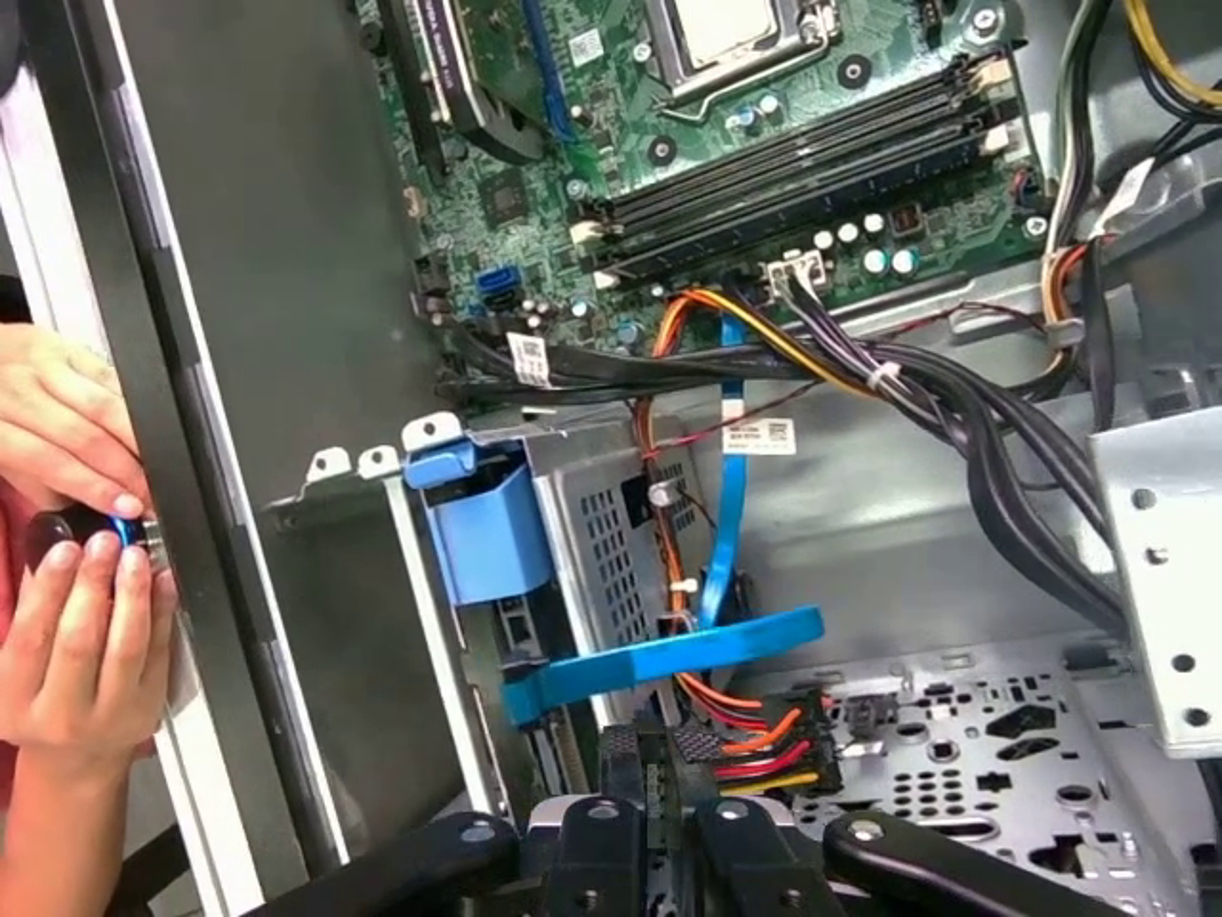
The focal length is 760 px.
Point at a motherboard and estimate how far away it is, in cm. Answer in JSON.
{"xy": [608, 153], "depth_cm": 30.9}
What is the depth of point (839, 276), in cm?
28.2
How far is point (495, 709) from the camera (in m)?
0.198
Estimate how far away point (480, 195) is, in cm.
33.2
